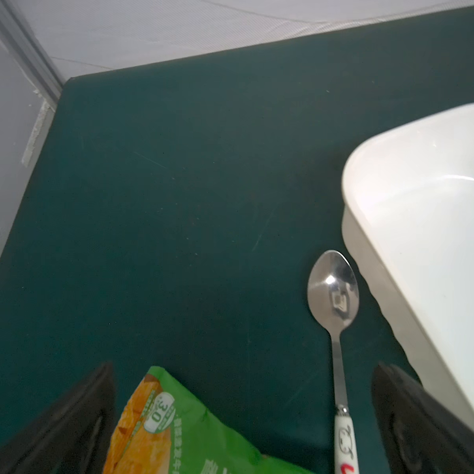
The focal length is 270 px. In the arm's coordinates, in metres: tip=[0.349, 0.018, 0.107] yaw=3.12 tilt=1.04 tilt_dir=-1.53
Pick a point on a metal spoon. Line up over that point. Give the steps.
Metal spoon: pixel (331, 285)
Going straight down, the gripper lands at: (264, 396)
Offset right in the picture ≈ 0.051 m
Offset up in the picture ≈ 0.062 m
Picture right, in the arm's axes = (cos(yaw), sin(yaw)) = (cos(3.12), sin(3.12)) = (-1.000, 0.022)
Picture up, in the arm's axes = (-sin(yaw), cos(yaw)) = (-0.022, -1.000)
Move = offset right · picture right + offset up · picture up = 0.051 · (-1.000, 0.022) + 0.062 · (-0.022, -1.000) = (-0.052, -0.061) m
Goal = tip + move = (0.349, 0.018) + (-0.052, -0.061) = (0.297, -0.043) m
Distance to move = √((-0.052)² + (-0.061)²) = 0.080 m
Lined up to begin with (within 0.02 m)? 0.080 ≥ 0.02, so no
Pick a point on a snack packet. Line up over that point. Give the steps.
Snack packet: pixel (168, 437)
Going straight down, the gripper lands at: (264, 396)
Offset right in the picture ≈ -0.054 m
Offset up in the picture ≈ -0.019 m
Picture right, in the arm's axes = (cos(yaw), sin(yaw)) = (cos(3.12), sin(3.12)) = (-1.000, 0.022)
Picture up, in the arm's axes = (-sin(yaw), cos(yaw)) = (-0.022, -1.000)
Move = offset right · picture right + offset up · picture up = -0.054 · (-1.000, 0.022) + (-0.019) · (-0.022, -1.000) = (0.054, 0.018) m
Goal = tip + move = (0.349, 0.018) + (0.054, 0.018) = (0.403, 0.036) m
Distance to move = √(0.054² + 0.018²) = 0.057 m
Lined up to begin with (within 0.02 m)? 0.057 ≥ 0.02, so no
